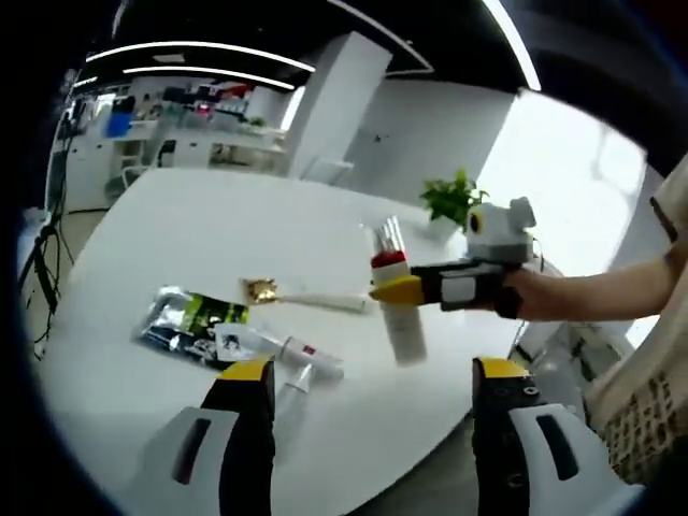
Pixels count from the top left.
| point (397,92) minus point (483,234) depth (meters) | 2.6 |
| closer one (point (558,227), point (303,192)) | point (303,192) |
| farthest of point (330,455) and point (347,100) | point (347,100) |
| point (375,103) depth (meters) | 3.1 |
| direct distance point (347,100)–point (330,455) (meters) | 3.1 |
